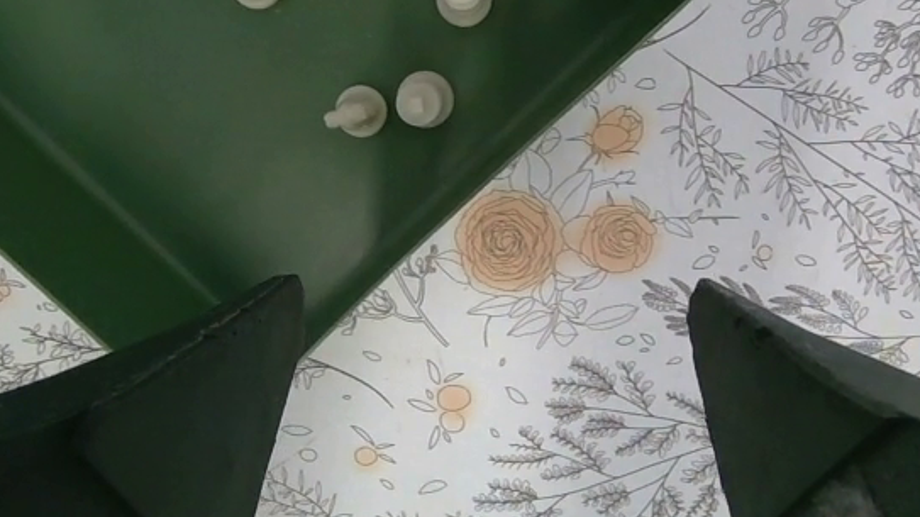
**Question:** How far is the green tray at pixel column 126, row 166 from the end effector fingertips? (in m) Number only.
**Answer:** 0.163

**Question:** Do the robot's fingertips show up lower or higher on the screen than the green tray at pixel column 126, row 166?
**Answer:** lower

